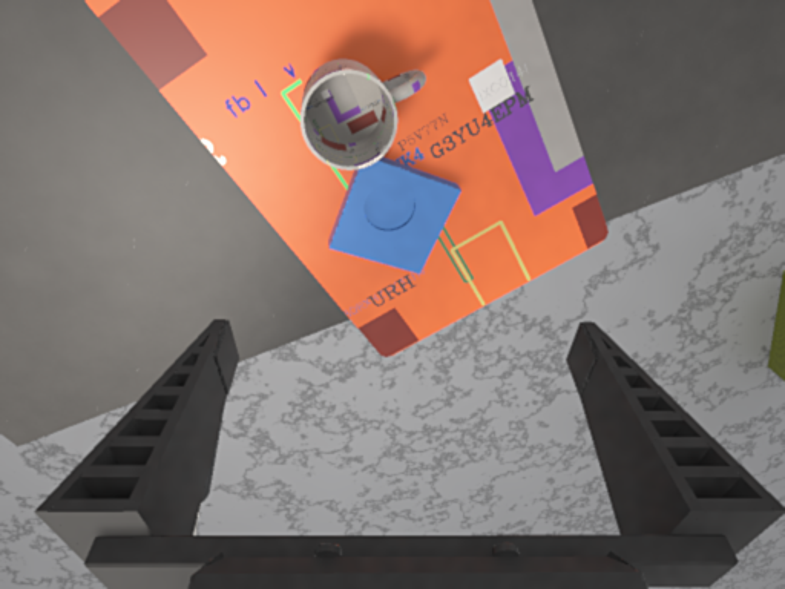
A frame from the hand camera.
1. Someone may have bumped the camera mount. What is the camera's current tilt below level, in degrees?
55 deg.
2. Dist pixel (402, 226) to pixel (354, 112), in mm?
110 mm.
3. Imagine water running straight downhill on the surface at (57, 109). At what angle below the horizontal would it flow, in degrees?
0 deg.
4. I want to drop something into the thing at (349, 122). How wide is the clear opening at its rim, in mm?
67 mm.
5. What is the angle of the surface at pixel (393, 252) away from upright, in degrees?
90 deg.
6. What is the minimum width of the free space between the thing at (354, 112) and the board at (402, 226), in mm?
6 mm.
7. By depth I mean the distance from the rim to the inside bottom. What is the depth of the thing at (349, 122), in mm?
55 mm.
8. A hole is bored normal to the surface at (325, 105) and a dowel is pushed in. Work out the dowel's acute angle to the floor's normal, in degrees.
0 deg.
